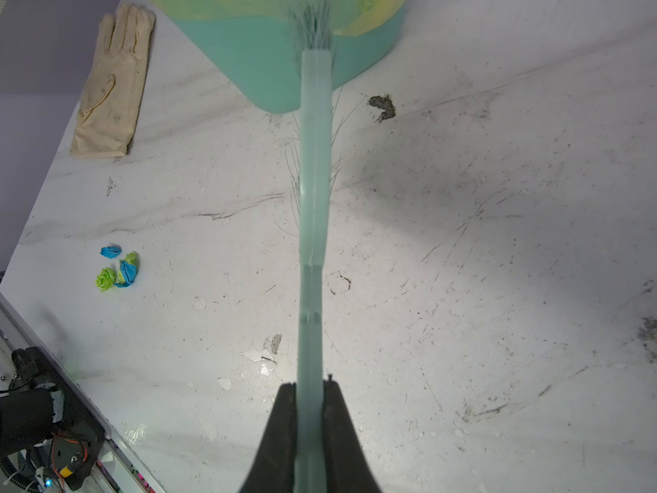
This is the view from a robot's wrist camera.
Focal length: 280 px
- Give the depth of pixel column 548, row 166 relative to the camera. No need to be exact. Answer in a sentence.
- From the viewpoint of this photo, pixel column 548, row 166 is 231 mm away.
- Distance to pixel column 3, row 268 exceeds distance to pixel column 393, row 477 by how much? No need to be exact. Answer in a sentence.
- Subtracting the depth of pixel column 393, row 477 from that of pixel column 3, row 268 gives 247 mm.
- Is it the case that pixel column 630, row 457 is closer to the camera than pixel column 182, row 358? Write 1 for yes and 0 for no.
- 1
